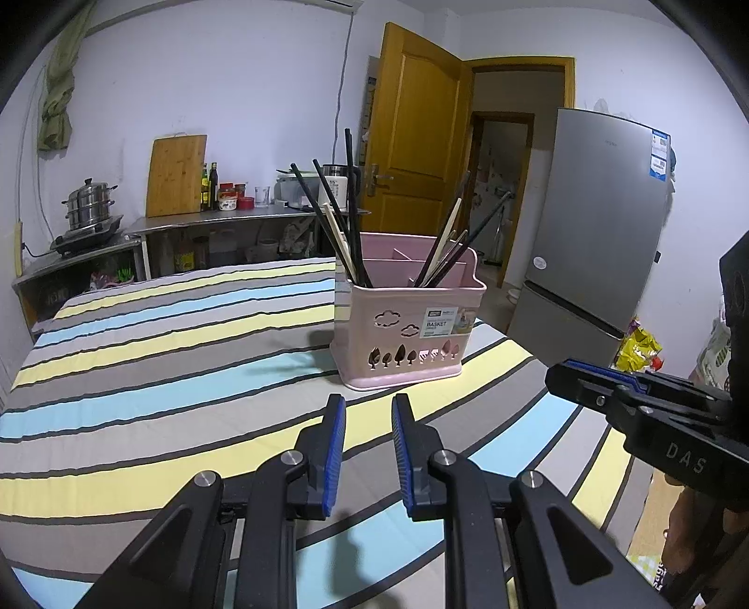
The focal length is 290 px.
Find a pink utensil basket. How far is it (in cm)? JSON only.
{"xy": [396, 332], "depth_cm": 27.3}
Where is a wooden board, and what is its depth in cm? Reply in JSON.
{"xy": [178, 159], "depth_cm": 104.4}
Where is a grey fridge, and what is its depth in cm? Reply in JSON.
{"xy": [578, 324], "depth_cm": 87.7}
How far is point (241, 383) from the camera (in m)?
0.270
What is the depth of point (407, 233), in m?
1.768
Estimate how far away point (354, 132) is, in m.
1.571
